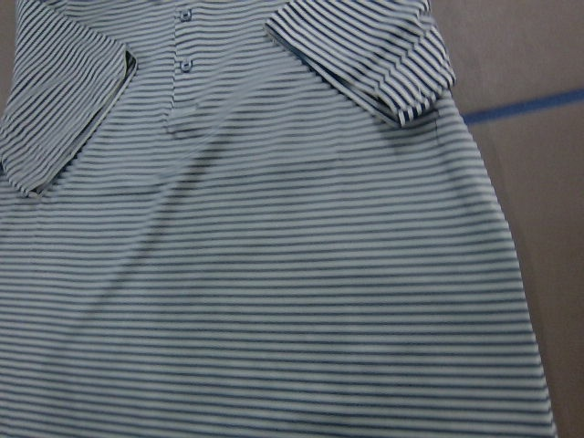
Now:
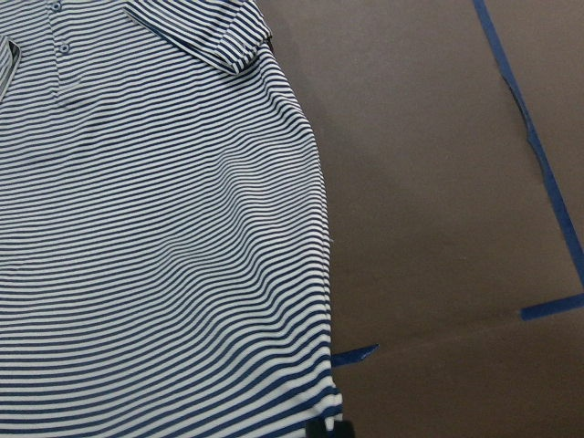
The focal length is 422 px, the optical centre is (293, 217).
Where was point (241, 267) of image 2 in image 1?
out of view
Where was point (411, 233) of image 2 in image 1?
out of view
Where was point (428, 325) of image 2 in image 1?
out of view
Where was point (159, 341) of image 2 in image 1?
out of view
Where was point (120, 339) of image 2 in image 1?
out of view
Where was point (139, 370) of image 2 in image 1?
out of view
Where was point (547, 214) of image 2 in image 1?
out of view
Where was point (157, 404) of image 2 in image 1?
out of view
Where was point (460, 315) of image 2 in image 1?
out of view
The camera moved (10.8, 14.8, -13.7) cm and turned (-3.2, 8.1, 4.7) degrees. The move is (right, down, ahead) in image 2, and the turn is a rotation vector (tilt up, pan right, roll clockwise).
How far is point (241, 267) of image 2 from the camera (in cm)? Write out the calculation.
Match in image 1: out of view, so can't triangulate
Depth by eye ~ 30.8 cm
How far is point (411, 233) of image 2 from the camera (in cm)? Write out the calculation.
Match in image 1: out of view, so can't triangulate
Depth by eye ~ 37.1 cm
